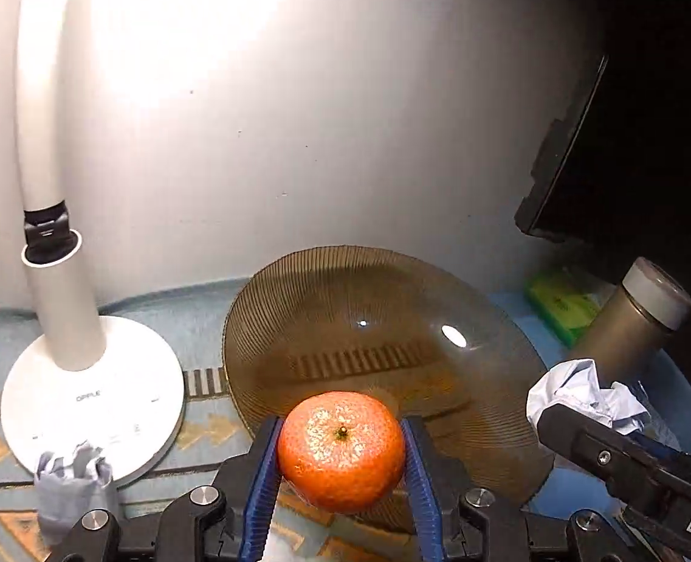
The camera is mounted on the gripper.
Prompt: distance from camera to the spot at (419, 306)?
Response: 377 mm

Prompt: Need depth of the spot at (247, 368) from the camera.
Response: 251 mm

Prompt: I'd like the distance from the camera to the spot at (497, 216).
Response: 430 mm

Prompt: Farther one, the spot at (202, 533) or the spot at (85, 475)?
Response: the spot at (85, 475)

Prompt: Depth estimate for the spot at (60, 561), please.
Response: 39 mm

Prompt: Could you tell me how far apart the spot at (247, 368) and the spot at (497, 216) really are?
Response: 343 mm

Prompt: Estimate the camera's range to the spot at (51, 175).
Response: 160 mm

